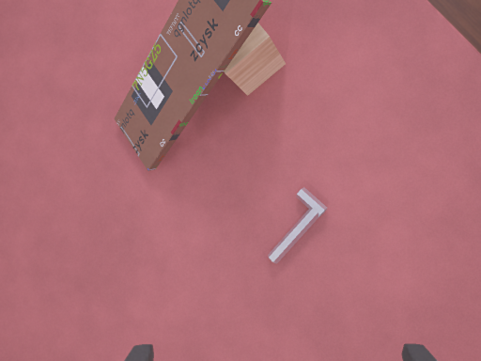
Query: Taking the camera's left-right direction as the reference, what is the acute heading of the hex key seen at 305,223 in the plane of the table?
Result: 47 deg
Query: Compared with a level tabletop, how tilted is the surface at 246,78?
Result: 90 deg
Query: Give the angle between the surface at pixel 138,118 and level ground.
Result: 29 deg
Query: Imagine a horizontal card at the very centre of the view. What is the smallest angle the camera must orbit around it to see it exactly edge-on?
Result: 72 deg
